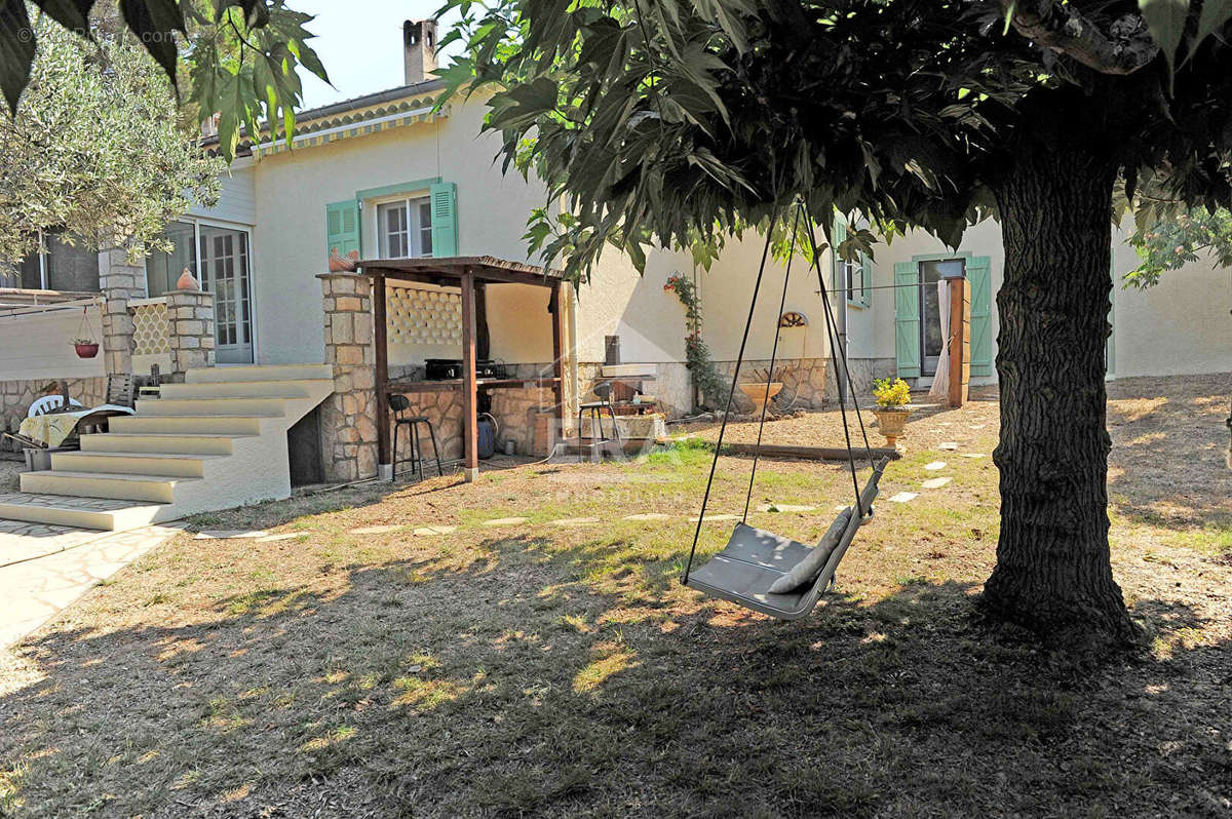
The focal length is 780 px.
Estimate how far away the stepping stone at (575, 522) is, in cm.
603.9
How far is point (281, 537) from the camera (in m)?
5.895
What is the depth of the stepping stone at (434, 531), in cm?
600.0
